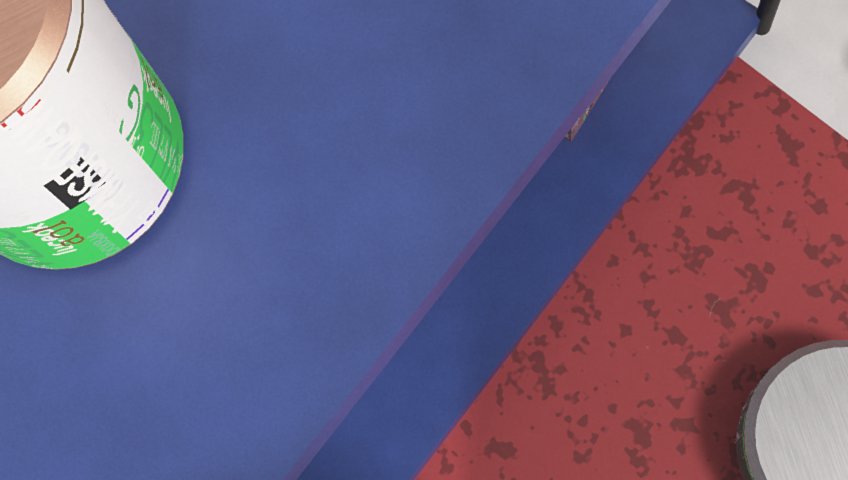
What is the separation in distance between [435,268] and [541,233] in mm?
212

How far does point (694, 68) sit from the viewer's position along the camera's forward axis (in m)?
0.622

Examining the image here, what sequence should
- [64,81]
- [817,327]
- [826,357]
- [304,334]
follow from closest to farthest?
[64,81] → [304,334] → [826,357] → [817,327]

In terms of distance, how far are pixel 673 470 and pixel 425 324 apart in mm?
127

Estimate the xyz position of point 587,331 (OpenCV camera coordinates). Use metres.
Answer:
(0.074, 0.042, 0.604)

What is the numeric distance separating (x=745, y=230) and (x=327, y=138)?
265 mm

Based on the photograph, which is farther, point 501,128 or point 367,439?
point 367,439

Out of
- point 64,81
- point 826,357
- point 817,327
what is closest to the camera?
point 64,81

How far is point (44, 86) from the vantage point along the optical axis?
1.030ft

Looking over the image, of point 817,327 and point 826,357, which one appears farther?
point 817,327

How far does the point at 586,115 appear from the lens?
0.617 m

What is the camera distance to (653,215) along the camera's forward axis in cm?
61.7

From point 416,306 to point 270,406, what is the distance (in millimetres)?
52

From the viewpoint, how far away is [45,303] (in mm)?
409

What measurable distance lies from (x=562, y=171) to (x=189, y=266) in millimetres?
250

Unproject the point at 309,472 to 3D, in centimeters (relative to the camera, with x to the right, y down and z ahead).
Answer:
(-5.0, 10.2, 58.5)

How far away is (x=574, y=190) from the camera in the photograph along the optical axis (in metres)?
0.611

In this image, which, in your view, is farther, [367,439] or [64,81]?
[367,439]

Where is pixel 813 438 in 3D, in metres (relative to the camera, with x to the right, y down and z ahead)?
(0.160, 0.082, 0.547)

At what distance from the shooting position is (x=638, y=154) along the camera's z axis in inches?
24.12

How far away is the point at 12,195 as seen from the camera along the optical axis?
0.344m

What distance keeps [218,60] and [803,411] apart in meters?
0.286

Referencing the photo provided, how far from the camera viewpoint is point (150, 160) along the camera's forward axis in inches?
15.18
